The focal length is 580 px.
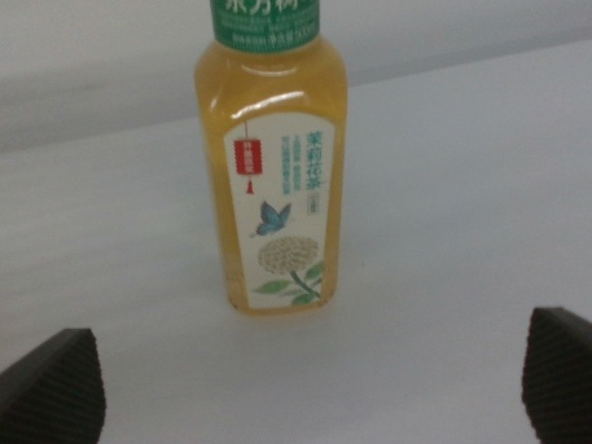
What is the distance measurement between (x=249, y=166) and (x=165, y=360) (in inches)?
4.64

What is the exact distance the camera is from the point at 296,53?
21.4cm

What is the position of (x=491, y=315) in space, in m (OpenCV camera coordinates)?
(0.102, 0.049, 0.308)

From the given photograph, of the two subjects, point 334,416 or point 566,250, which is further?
point 566,250

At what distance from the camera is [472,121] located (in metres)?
0.440

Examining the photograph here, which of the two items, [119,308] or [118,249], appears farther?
[118,249]

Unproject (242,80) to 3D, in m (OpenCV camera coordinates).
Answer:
(-0.020, -0.052, 0.216)

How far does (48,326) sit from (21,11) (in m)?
0.231

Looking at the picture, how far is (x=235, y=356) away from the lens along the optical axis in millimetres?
293

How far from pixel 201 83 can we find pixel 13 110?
0.292 meters

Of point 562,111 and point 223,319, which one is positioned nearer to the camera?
point 223,319

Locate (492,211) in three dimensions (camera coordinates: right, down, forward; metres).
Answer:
(0.122, -0.006, 0.366)

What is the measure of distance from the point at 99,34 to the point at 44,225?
0.157 meters

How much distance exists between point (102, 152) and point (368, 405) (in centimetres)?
26.2

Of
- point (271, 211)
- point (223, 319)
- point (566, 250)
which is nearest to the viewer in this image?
point (271, 211)

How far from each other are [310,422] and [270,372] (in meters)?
0.033

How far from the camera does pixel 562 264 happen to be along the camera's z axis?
33.4 centimetres

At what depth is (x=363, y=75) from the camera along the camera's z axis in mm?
519

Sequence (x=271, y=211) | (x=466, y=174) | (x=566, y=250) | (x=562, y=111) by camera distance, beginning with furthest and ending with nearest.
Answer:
(x=562, y=111) > (x=466, y=174) > (x=566, y=250) > (x=271, y=211)

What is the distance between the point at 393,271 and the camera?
329 millimetres

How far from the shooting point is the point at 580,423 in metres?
0.099

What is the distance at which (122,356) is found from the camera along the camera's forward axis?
11.56 inches

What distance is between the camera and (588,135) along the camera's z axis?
42.5 cm
